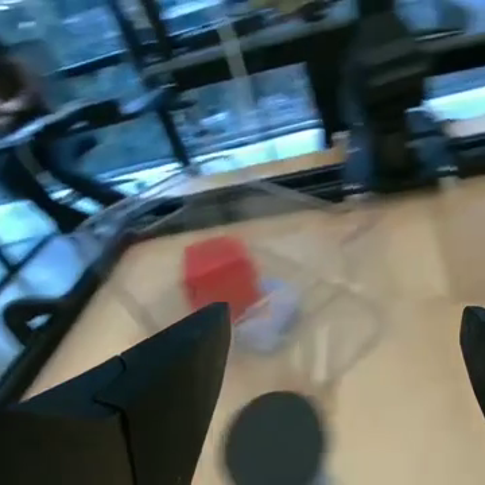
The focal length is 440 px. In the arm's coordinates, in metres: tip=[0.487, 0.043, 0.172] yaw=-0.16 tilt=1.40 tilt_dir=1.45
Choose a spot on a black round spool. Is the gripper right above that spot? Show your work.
Black round spool: at (276, 439)
Going straight down, the gripper lands: below the picture
Offset right in the picture ≈ -0.041 m
Offset up in the picture ≈ 0.028 m
Picture right, in the arm's axes = (cos(yaw), sin(yaw)) = (cos(-0.16), sin(-0.16)) = (0.987, -0.159)
Picture up, in the arm's axes = (-sin(yaw), cos(yaw)) = (0.159, 0.987)
Move = offset right × picture right + offset up × picture up = -0.041 × (0.987, -0.159) + 0.028 × (0.159, 0.987) = (-0.036, 0.034) m
Goal = tip + move = (0.487, 0.043) + (-0.036, 0.034) = (0.451, 0.077) m
Length of the move = √((-0.036)² + 0.034²) = 0.050 m
Lined up (within 0.02 m)? 0.050 ≥ 0.02, so no
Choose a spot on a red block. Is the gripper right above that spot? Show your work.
Red block: at (220, 278)
Going straight down, the gripper lands: below the picture
Offset right in the picture ≈ -0.099 m
Offset up in the picture ≈ 0.186 m
Picture right, in the arm's axes = (cos(yaw), sin(yaw)) = (cos(-0.16), sin(-0.16)) = (0.987, -0.159)
Picture up, in the arm's axes = (-sin(yaw), cos(yaw)) = (0.159, 0.987)
Move = offset right × picture right + offset up × picture up = -0.099 × (0.987, -0.159) + 0.186 × (0.159, 0.987) = (-0.068, 0.199) m
Goal = tip + move = (0.487, 0.043) + (-0.068, 0.199) = (0.419, 0.242) m
Length of the move = √((-0.068)² + 0.199²) = 0.210 m
Lined up (within 0.02 m)? 0.210 ≥ 0.02, so no
